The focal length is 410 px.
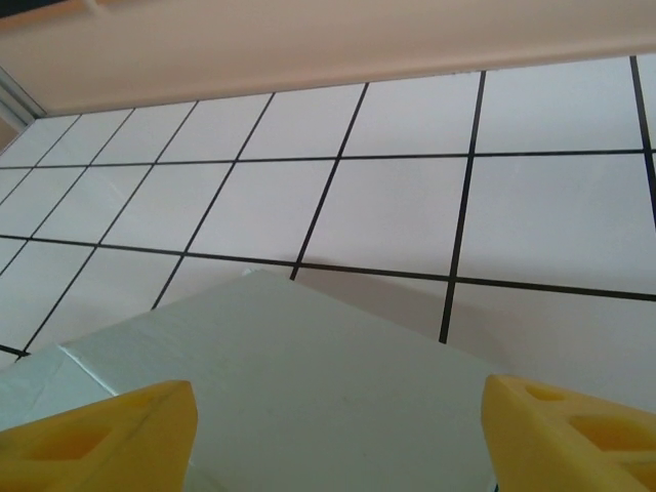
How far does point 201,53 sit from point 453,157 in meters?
0.32

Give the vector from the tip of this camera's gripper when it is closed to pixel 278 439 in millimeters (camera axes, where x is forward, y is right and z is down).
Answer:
(41, -19, 29)

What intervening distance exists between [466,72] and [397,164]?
0.372 feet

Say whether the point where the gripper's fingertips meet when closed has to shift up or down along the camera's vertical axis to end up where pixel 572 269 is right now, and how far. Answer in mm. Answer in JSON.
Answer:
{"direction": "up", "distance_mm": 25}

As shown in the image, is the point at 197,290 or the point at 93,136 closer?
the point at 197,290

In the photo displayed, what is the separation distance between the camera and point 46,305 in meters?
0.33

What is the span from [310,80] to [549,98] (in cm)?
22.8

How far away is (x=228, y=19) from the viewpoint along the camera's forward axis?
1.311ft

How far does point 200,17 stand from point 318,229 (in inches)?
11.10

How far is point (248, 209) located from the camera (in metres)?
0.32

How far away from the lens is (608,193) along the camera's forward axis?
230mm

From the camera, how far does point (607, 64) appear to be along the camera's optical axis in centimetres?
28.9

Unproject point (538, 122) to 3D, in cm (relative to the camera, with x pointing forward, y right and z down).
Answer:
(27.8, 14.6, -8.8)

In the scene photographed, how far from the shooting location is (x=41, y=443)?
0.07m

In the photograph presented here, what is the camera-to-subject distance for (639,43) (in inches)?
11.70

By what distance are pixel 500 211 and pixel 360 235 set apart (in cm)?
8.8

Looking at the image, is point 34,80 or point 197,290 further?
point 34,80

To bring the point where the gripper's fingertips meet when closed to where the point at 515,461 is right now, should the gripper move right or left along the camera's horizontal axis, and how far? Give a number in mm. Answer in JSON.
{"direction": "right", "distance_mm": 35}

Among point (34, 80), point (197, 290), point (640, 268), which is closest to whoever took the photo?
point (640, 268)

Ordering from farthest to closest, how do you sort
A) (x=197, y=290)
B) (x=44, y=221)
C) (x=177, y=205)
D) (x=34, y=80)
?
(x=34, y=80) → (x=44, y=221) → (x=177, y=205) → (x=197, y=290)

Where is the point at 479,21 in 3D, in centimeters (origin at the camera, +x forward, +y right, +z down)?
(33.0, 12.5, -18.9)

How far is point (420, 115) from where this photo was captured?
32.0cm

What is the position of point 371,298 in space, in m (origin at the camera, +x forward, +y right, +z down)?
(0.238, 0.026, 0.028)

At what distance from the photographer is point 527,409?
7.3cm

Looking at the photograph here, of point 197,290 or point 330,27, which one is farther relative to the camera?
point 330,27

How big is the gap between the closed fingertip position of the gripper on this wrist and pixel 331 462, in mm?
48

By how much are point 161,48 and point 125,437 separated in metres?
0.49
